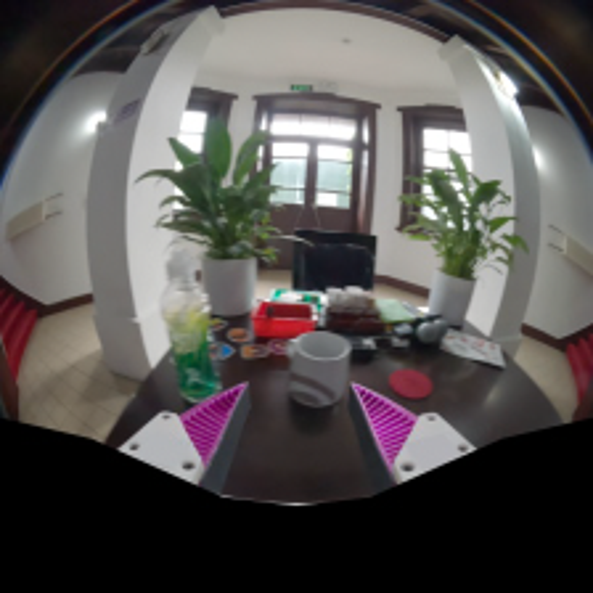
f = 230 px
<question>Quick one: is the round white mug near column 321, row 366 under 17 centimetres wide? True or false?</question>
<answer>true</answer>
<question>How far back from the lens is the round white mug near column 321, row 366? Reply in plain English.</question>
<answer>The z-distance from the camera to the round white mug near column 321, row 366 is 27.3 centimetres.</answer>
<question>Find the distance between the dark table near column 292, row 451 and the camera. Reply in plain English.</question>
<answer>The estimated depth of the dark table near column 292, row 451 from the camera is 22.6 centimetres.</answer>
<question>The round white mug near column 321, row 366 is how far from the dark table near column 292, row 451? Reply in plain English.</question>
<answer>The straight-line distance between the dark table near column 292, row 451 and the round white mug near column 321, row 366 is 11.2 centimetres.</answer>
